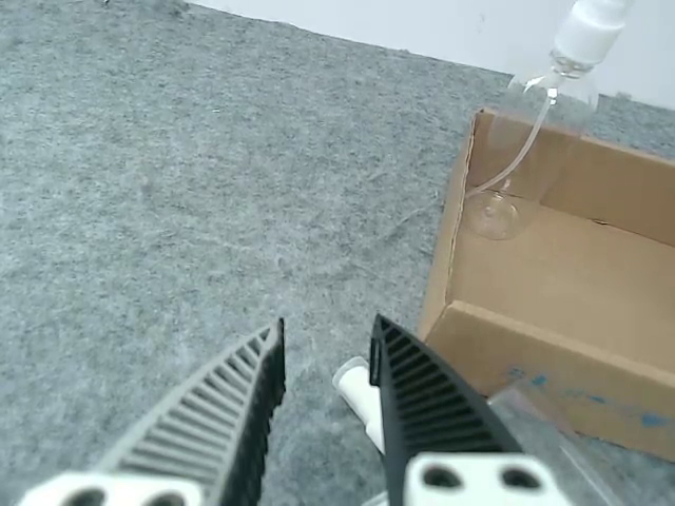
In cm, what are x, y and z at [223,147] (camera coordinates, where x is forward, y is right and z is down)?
(31.1, -7.6, -7.2)

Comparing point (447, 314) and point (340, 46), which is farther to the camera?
point (340, 46)

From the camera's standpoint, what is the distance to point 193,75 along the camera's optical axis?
1.187ft

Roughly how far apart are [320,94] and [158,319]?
0.221 m

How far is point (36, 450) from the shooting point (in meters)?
0.183

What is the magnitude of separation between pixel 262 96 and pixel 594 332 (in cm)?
26.9

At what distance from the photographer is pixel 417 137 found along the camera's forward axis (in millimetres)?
347

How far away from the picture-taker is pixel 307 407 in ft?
0.655

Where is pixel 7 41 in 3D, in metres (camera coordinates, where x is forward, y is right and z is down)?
(0.362, -0.254, -0.165)

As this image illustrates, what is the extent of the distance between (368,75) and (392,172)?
11.4 centimetres

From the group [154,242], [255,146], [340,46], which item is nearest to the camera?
[154,242]

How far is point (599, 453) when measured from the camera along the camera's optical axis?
20.5cm

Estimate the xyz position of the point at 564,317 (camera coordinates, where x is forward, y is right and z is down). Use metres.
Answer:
(0.257, 0.121, 0.033)

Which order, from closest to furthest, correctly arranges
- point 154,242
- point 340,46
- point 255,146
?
point 154,242, point 255,146, point 340,46

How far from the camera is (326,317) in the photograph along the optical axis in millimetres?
230

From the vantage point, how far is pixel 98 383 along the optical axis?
0.200 metres

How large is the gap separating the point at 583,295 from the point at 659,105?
0.981ft

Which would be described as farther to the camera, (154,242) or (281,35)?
(281,35)

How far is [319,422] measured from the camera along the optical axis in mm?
197

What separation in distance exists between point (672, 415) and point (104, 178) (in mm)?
302

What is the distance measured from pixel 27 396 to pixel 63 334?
2.9 cm

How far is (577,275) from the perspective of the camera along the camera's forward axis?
276 mm

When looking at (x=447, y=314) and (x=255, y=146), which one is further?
(x=255, y=146)
